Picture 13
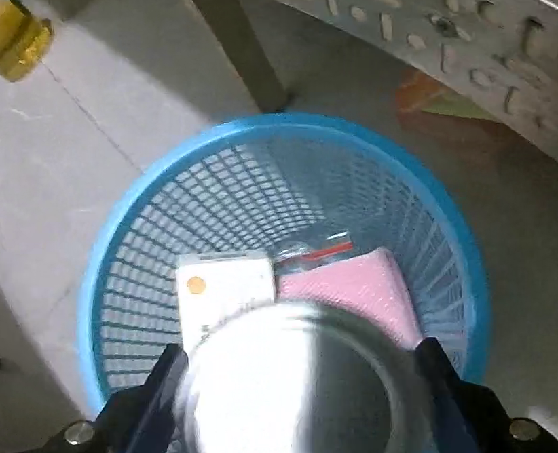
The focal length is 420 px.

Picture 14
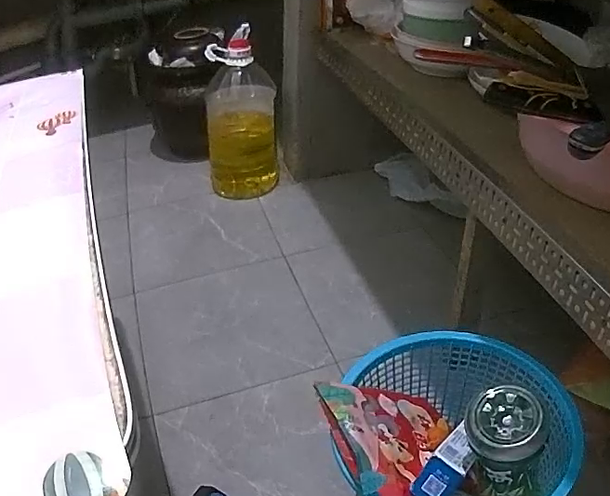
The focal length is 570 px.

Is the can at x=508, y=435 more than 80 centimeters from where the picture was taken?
nope
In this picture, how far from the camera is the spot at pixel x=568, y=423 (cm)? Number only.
50.3
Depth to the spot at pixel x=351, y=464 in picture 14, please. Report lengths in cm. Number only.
48.4
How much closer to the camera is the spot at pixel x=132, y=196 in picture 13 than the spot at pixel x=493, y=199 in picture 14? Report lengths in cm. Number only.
35.3
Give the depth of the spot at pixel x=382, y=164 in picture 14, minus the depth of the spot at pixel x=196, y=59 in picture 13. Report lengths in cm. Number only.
78.0
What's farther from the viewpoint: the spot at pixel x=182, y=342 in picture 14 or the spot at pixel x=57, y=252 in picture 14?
spot at pixel x=182, y=342 in picture 14
